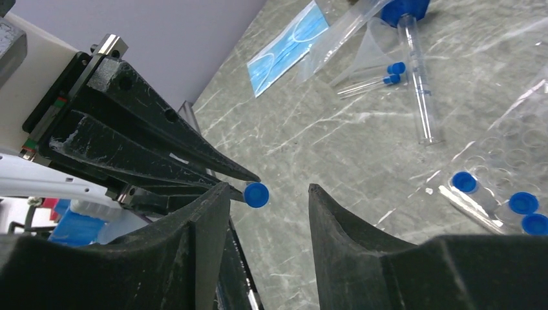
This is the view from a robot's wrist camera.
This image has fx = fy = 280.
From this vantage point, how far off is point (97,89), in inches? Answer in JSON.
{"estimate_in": 5.6}
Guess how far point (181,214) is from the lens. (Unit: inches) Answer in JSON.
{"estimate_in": 3.9}
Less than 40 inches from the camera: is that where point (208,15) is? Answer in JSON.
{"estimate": true}
